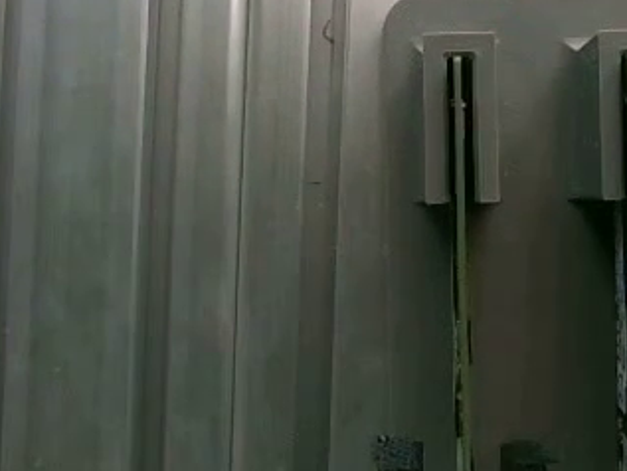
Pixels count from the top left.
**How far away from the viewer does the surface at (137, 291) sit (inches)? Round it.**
About 8 in.

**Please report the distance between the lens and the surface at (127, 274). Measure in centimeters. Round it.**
About 20 cm.

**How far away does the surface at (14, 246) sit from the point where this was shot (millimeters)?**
About 199 mm.

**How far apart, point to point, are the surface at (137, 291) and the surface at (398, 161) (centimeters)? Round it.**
About 7 cm.

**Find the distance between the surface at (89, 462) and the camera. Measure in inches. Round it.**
About 8 in.

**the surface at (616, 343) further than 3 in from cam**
Yes.

